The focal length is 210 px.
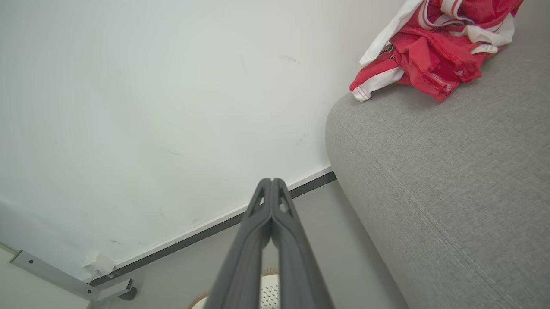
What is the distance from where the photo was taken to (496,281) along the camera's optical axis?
14.1 cm

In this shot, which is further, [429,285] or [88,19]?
[88,19]

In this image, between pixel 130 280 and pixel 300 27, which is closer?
pixel 300 27

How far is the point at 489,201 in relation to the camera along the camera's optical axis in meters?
0.167

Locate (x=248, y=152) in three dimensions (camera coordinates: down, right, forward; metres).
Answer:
(-0.008, -0.086, 0.664)

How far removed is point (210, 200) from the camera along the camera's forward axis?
743 millimetres

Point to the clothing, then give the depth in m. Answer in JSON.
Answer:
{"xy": [431, 51], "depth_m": 0.266}

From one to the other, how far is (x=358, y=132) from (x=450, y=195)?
0.172m

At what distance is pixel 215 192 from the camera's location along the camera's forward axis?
28.64 inches

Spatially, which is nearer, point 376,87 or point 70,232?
point 376,87

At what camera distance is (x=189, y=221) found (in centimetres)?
78.2

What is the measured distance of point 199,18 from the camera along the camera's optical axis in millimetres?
486

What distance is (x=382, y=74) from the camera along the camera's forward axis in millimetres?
327

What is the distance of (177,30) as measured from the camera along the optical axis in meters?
0.491

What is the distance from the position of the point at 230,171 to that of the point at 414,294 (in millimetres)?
572

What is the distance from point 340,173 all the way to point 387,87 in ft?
0.557

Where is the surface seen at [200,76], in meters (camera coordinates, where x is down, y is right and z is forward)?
(-0.198, -0.190, 0.543)

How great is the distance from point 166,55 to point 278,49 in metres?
0.270
